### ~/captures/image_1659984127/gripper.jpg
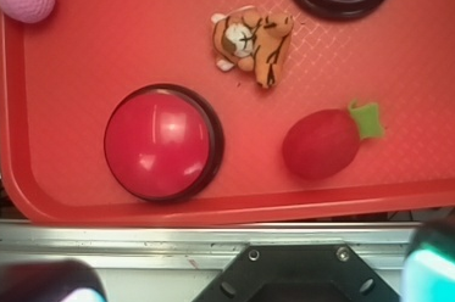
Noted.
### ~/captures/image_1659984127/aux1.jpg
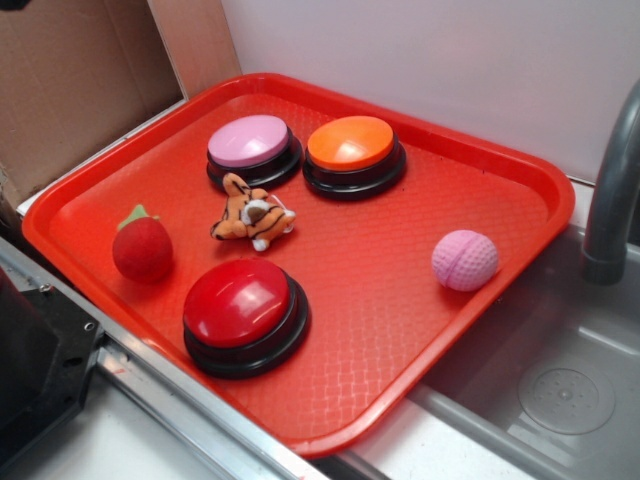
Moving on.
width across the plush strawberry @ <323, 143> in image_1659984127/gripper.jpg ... 4.2 cm.
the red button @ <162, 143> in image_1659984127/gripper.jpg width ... 8.2 cm.
